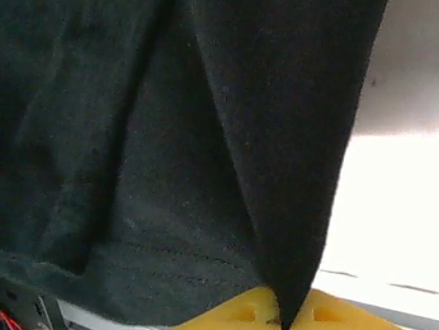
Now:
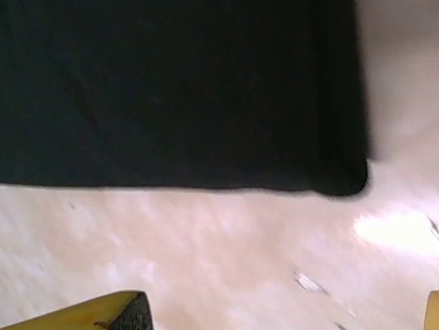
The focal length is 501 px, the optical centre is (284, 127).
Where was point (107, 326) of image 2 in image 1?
on the gripper
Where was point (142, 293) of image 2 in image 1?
on the gripper
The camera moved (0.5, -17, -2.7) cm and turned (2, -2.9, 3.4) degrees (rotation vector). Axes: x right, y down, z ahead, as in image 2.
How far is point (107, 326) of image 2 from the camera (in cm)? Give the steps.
Match in image 1: it moves with the camera, so can't triangulate
Depth ≈ 7.6 cm
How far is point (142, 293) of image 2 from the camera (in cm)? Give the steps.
Match in image 1: it moves with the camera, so can't triangulate
Depth ≈ 9.1 cm
